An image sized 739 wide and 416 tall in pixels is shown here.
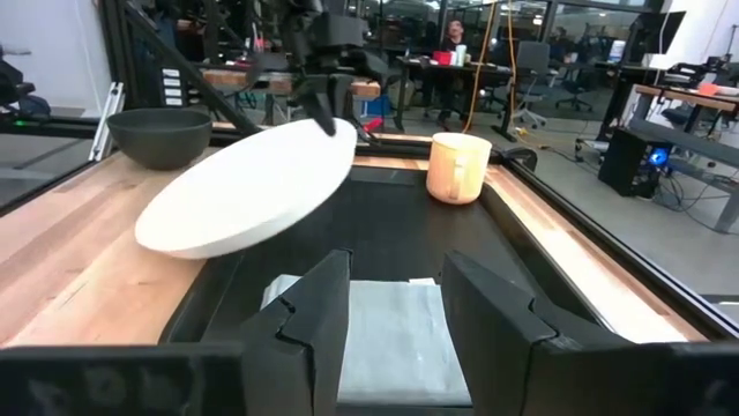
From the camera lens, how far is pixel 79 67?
11.055 feet

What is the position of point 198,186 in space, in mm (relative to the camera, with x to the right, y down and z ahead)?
(-202, -23, 448)

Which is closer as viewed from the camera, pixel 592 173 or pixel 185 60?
pixel 185 60

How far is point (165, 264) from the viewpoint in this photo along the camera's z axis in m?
0.374

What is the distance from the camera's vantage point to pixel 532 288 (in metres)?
0.395

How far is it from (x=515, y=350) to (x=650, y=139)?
3755 millimetres

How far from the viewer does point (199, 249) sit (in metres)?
0.318

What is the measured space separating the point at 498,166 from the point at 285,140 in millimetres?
466

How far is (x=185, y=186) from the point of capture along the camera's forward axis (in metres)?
0.445

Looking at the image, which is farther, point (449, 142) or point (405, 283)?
point (449, 142)

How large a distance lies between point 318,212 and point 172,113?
0.312 metres

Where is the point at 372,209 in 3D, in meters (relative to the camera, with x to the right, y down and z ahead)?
(0.008, 0.005, 0.533)

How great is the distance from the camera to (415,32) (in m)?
4.053

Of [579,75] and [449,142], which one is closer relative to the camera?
[449,142]

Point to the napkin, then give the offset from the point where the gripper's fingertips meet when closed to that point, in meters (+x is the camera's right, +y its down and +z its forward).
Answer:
[393, 335], offset (0.011, 0.088, 0.201)

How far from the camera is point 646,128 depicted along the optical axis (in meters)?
3.144

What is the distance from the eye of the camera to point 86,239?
0.398 m

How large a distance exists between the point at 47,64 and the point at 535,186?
4299 mm
